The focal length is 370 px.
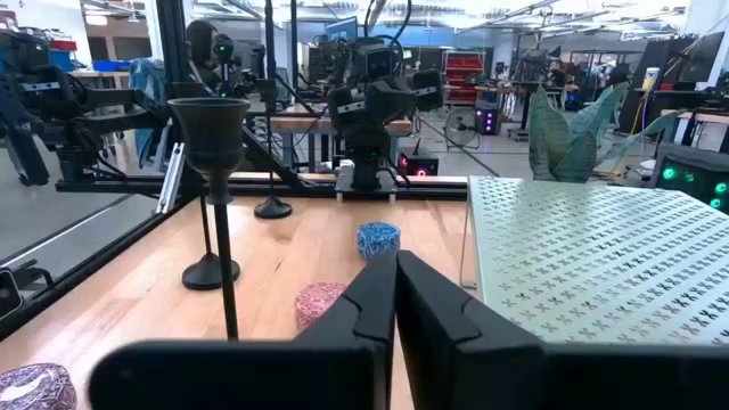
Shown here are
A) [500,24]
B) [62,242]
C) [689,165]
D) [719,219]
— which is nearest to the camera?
[719,219]

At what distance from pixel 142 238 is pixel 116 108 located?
0.433m

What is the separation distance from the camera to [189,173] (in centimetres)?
73.8

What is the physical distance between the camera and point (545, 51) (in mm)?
4927

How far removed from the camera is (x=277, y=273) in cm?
47.3

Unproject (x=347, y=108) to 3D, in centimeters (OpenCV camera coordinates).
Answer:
(-2.3, -14.3, 56.2)

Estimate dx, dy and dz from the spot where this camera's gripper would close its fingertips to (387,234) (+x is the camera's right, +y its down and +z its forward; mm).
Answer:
(23, 24, 395)

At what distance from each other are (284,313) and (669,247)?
0.341 m

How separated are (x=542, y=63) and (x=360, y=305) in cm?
579.3

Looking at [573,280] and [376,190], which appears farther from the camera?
[376,190]

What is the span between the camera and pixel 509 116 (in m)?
5.773

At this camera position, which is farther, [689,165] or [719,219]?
[689,165]

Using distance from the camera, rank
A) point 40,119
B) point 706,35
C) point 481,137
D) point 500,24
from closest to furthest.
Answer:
point 40,119, point 706,35, point 500,24, point 481,137

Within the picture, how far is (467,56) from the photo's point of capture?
5234 mm

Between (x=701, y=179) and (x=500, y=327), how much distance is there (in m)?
3.687

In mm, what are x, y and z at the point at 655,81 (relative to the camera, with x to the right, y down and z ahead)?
(2781, -1150, 3481)

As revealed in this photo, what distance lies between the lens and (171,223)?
620 mm

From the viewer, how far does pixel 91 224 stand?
61.9 cm

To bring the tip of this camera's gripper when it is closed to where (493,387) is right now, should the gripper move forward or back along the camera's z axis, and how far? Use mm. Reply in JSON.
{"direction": "back", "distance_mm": 66}

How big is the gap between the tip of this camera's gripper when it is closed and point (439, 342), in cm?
4.6

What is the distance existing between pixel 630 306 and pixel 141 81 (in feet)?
8.701

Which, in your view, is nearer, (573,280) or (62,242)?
(573,280)

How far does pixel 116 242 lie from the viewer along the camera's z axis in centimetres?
53.8

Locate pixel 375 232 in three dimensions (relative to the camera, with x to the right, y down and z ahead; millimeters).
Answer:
(17, 41, 508)

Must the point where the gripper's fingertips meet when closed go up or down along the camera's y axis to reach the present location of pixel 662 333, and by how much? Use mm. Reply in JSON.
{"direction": "down", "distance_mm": 40}

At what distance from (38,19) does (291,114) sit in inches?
156.49

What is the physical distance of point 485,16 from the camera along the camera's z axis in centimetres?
502.5
